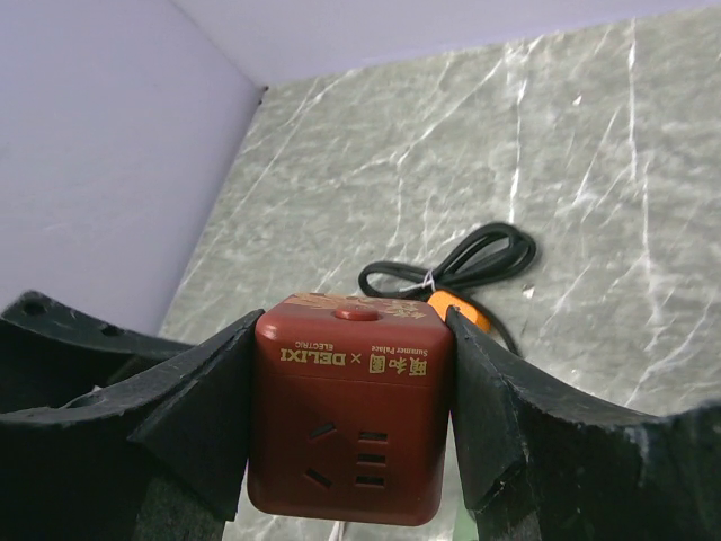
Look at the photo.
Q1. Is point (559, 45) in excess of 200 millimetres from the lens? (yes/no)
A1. Yes.

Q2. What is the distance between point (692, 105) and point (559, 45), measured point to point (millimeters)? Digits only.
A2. 151

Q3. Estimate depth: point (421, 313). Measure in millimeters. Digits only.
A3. 136

